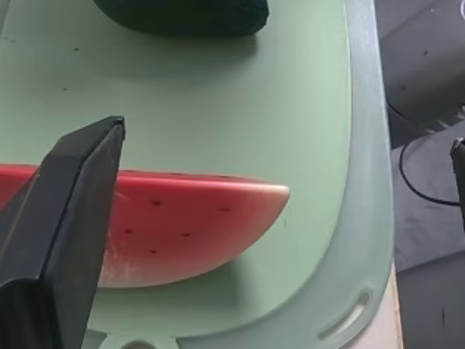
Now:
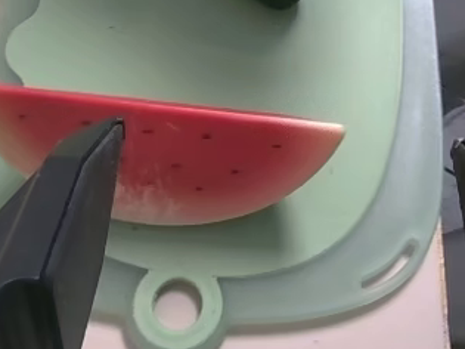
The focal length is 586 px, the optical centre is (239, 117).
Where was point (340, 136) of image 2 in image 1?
[286, 197]
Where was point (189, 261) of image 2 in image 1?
[148, 322]
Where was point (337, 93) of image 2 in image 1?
[289, 145]
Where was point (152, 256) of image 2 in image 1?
[111, 320]
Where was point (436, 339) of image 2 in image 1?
out of view
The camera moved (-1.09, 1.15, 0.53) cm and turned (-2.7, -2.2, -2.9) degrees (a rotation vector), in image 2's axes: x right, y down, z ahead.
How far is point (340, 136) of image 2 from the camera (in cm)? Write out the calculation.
In image 1: (286, 197)
Lens distortion: small
With the camera's turn undone = (286, 197) rotated by (2.7, 2.2, 2.9) degrees = (305, 172)
Parallax in y = 172 - 136 = 36 px
Pixels from centre = 172 - 117 = 55 px
Depth = (focal length * move down - pixels from centre * move ahead) / parallax = (586 * 1.15 - 55 * 0.53) / 36 = (673.9 - 29.15) / 36 = 644.75 / 36 = 17.9 cm
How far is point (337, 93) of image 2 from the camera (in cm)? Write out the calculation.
In image 1: (289, 145)
Lens distortion: small
With the camera's turn undone = (289, 145) rotated by (2.7, 2.2, 2.9) degrees = (311, 120)
Parallax in y = 120 - 93 = 27 px
Pixels from centre = 120 - 117 = 3 px
Depth = (focal length * move down - pixels from centre * move ahead) / parallax = (586 * 1.15 - 3 * 0.53) / 27 = (673.9 - 1.59) / 27 = 672.31 / 27 = 24.9 cm
